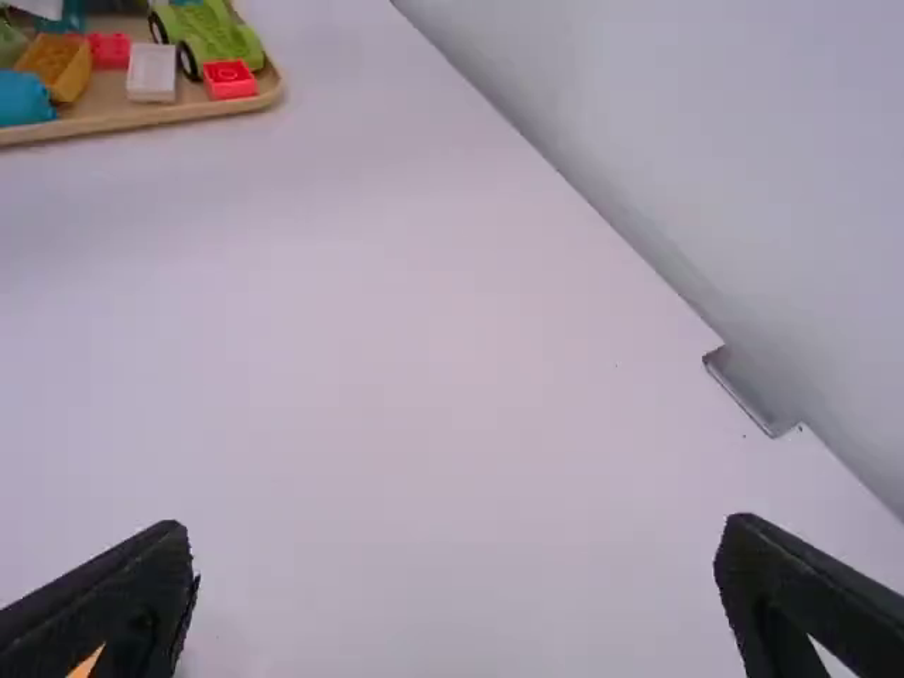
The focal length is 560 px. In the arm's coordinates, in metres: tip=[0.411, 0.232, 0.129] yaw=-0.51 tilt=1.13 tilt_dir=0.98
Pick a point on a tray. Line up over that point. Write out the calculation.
Tray: pixel (102, 109)
Spot straight below the gripper: below the picture
Gap right in the picture: about -0.234 m
Gap up in the picture: about 0.348 m
Picture right, in the arm's axes = (cos(yaw), sin(yaw)) = (cos(-0.51), sin(-0.51)) = (0.873, -0.488)
Picture up, in the arm's axes = (-sin(yaw), cos(yaw)) = (0.488, 0.873)
Move = gap right * picture right + gap up * picture up = -0.234 * (0.873, -0.488) + 0.348 * (0.488, 0.873) = (-0.034, 0.418) m
Target = tip + move = (0.411, 0.232) + (-0.034, 0.418) = (0.377, 0.650) m
Distance to move = sqrt((-0.034)^2 + 0.418^2) = 0.419 m
Already lined up (within 0.02 m)? 0.419 >= 0.02, so no
